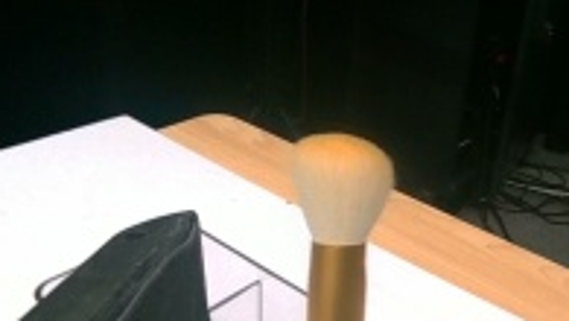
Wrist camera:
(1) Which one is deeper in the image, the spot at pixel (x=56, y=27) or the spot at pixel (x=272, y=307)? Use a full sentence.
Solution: Seen from the camera, of the spot at pixel (x=272, y=307) and the spot at pixel (x=56, y=27) the further one is the spot at pixel (x=56, y=27).
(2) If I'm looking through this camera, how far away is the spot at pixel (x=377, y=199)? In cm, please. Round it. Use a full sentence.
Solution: The distance between the lens and the spot at pixel (x=377, y=199) is 19 cm.
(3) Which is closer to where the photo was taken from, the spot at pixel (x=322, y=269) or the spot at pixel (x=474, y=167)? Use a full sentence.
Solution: Looking at the spot at pixel (x=322, y=269) and the spot at pixel (x=474, y=167), what sits nearer the lens is the spot at pixel (x=322, y=269).
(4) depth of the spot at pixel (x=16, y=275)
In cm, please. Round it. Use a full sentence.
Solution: Measured from the camera, the spot at pixel (x=16, y=275) is 39 cm away.
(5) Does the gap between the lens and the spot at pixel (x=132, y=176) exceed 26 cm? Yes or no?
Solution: Yes.
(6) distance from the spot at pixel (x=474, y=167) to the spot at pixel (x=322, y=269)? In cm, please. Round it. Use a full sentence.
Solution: Measured point to point, the spot at pixel (x=474, y=167) and the spot at pixel (x=322, y=269) are 160 cm apart.
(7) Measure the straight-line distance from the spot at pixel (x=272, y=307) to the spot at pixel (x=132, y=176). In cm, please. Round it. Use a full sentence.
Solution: The real-world distance between the spot at pixel (x=272, y=307) and the spot at pixel (x=132, y=176) is approximately 29 cm.
